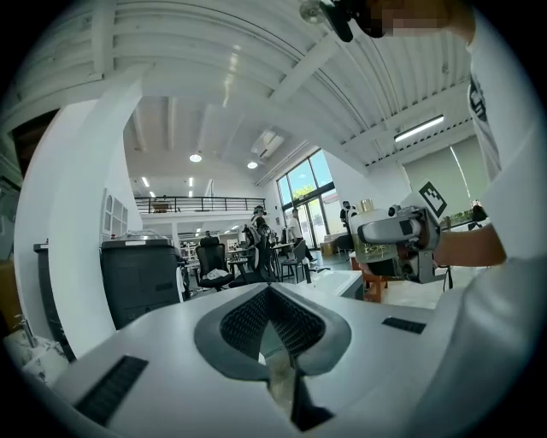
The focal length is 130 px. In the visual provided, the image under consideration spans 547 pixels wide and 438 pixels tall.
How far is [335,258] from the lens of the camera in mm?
3372

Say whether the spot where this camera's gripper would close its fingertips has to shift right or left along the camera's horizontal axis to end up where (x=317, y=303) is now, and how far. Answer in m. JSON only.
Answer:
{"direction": "right", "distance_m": 0.021}

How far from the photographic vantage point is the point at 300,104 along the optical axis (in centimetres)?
132.0

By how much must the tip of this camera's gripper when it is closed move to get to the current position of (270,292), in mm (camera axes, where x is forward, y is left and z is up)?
(-12, 9, -7)

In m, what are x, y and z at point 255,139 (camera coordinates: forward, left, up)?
(4.982, 0.686, 3.456)

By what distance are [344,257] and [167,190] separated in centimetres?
729.4

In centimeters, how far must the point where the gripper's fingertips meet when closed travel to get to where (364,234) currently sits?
12.1

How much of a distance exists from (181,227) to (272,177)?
512.5 centimetres

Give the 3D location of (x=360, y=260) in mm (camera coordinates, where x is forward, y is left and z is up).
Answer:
(175, -140, -64)

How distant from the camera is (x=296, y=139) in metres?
4.866

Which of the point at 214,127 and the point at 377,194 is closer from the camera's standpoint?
the point at 377,194

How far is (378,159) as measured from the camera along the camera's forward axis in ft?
9.766

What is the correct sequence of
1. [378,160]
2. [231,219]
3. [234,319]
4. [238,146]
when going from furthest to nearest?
[231,219]
[238,146]
[378,160]
[234,319]

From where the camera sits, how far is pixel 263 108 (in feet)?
3.891

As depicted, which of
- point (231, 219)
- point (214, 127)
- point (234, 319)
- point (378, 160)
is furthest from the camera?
point (231, 219)

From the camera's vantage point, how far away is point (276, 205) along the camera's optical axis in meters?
6.848

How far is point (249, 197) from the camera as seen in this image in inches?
276.35

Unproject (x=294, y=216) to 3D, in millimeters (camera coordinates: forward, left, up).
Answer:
(5987, -1089, 174)

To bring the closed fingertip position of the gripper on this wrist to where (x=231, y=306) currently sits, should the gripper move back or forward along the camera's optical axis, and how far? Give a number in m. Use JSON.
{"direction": "back", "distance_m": 0.043}

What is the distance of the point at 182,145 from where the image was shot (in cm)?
443.4

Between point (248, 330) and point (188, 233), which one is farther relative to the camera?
point (188, 233)

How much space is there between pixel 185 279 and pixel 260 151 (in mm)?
5017

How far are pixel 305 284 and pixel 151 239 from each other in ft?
3.817

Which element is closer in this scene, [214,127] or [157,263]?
[157,263]

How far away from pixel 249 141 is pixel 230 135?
0.865 meters

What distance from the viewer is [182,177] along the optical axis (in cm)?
504.6

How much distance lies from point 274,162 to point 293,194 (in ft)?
5.932
